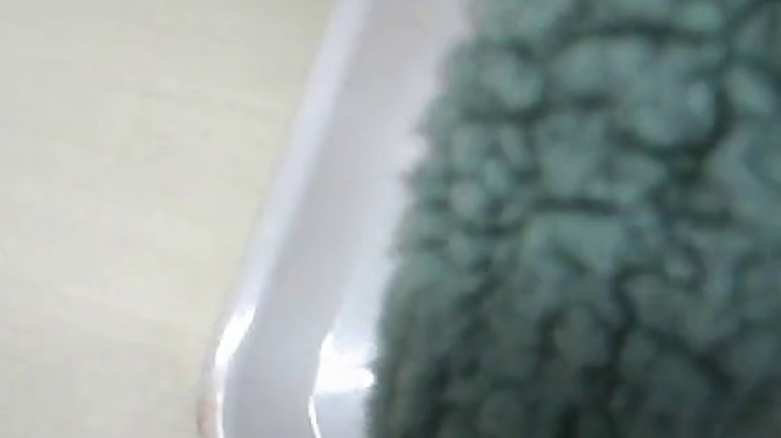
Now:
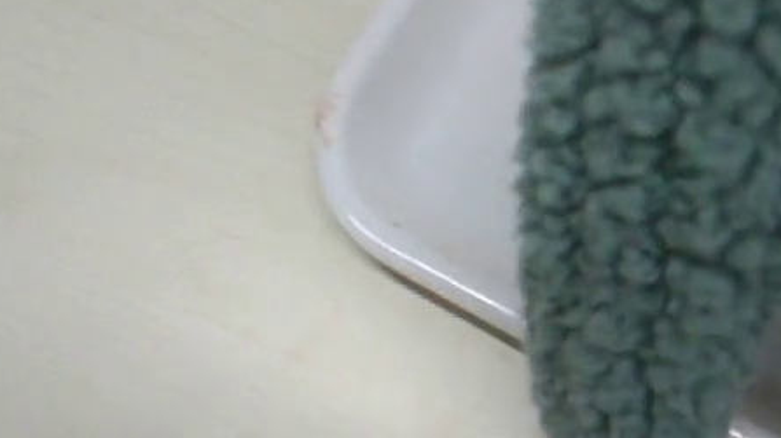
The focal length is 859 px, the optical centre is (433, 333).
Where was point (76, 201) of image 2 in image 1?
out of view
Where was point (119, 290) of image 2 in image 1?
out of view
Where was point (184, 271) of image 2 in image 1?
out of view
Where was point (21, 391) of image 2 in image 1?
out of view
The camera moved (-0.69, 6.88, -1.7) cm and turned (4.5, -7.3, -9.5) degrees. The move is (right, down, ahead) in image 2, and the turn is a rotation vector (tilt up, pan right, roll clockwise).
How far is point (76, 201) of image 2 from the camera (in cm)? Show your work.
Match in image 1: out of view, so can't triangulate
Depth ≈ 20.1 cm
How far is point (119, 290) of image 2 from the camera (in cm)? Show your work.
Match in image 1: out of view, so can't triangulate
Depth ≈ 19.3 cm
